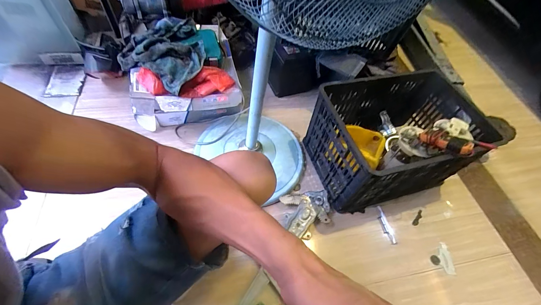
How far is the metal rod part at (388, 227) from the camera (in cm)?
83.8
